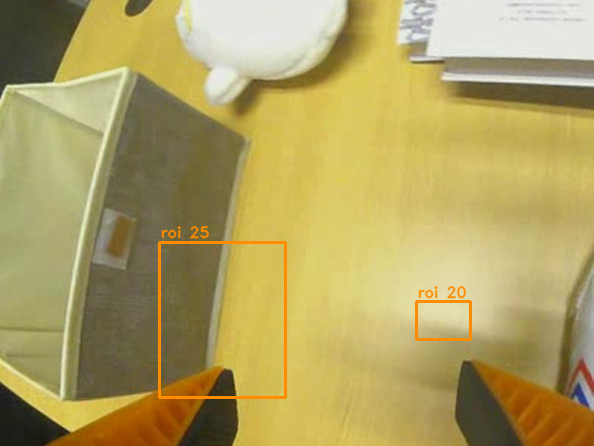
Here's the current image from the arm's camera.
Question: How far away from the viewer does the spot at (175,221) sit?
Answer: The spot at (175,221) lies at roughly 14.7 inches from the camera.

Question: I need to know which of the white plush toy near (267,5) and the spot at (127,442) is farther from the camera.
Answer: Of the pair the white plush toy near (267,5) and the spot at (127,442), the one farther out is the white plush toy near (267,5).

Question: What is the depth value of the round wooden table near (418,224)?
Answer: The z-distance from the camera to the round wooden table near (418,224) is 14.5 inches.

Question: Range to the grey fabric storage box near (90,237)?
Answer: From the viewpoint of this photo, the grey fabric storage box near (90,237) is 11.5 inches away.

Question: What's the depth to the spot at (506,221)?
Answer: The camera's distance to the spot at (506,221) comes out to 13.3 inches.

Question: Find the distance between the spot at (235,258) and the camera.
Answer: The photo places the spot at (235,258) at a depth of 17.3 inches.

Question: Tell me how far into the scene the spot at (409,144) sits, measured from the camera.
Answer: From the lens, the spot at (409,144) is about 15.2 inches away.

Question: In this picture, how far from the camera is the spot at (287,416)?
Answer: From the look of it, the spot at (287,416) is 15.0 inches from the camera.

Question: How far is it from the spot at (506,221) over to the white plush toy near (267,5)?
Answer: The segment joining the spot at (506,221) and the white plush toy near (267,5) has a length of 10.9 inches.

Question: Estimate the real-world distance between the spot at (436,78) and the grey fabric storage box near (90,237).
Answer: The 3D distance between the spot at (436,78) and the grey fabric storage box near (90,237) comes to 12.3 inches.

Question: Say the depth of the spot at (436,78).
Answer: The photo places the spot at (436,78) at a depth of 15.3 inches.

